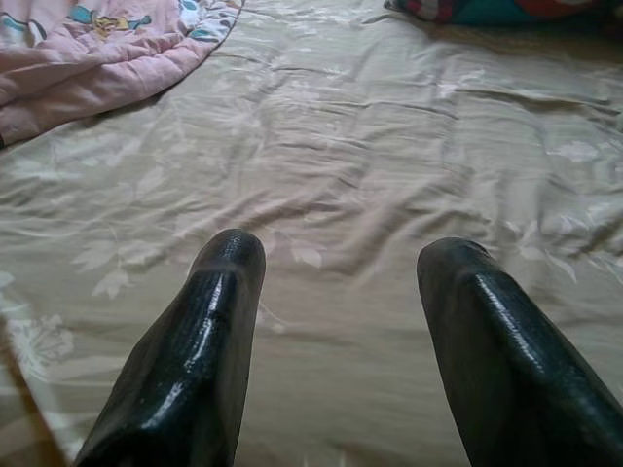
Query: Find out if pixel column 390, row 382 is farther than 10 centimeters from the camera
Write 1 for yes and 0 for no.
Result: 1
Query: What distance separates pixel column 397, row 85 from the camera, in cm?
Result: Approximately 65.7 centimeters.
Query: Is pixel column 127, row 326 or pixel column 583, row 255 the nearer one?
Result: Pixel column 127, row 326 is nearer the lens.
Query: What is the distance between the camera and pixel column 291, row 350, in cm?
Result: That's 32.2 centimeters.
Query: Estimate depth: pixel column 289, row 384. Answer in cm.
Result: Roughly 30.3 centimeters.
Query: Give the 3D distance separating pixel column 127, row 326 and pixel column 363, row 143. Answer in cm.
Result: Estimated: 36.7 centimeters.
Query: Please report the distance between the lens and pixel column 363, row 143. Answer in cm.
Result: Maybe 53.3 centimeters.
